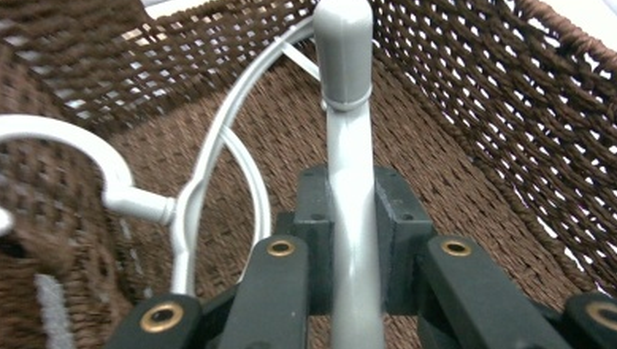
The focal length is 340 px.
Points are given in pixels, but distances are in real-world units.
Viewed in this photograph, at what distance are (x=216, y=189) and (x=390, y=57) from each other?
182 mm

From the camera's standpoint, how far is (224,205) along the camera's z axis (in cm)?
23.8

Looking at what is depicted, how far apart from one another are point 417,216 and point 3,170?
166 mm

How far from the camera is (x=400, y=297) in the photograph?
0.081 meters

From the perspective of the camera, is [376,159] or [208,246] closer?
[208,246]

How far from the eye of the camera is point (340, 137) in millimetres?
107

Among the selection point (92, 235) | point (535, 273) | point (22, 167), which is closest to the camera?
point (22, 167)

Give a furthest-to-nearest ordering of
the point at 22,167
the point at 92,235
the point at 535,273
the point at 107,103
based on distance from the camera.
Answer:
the point at 107,103, the point at 535,273, the point at 92,235, the point at 22,167

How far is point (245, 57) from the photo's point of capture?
0.290 metres

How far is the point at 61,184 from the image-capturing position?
7.08 inches

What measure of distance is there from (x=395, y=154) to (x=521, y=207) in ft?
0.302

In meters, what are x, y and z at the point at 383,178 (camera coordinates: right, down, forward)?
(0.023, 0.001, 0.105)

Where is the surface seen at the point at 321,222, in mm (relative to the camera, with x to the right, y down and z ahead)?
(3, 11, 79)

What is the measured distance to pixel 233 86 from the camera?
0.284 meters

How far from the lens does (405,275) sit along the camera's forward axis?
0.080 meters

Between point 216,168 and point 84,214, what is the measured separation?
0.087 meters

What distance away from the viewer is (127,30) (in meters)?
0.226

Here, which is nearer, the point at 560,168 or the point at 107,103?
the point at 560,168

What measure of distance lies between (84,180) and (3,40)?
88 millimetres

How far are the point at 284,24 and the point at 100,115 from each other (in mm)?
161

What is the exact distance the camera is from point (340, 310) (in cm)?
8.4

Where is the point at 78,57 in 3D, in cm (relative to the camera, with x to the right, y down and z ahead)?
(-14.8, -7.5, 22.2)

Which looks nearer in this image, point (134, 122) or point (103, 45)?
point (103, 45)
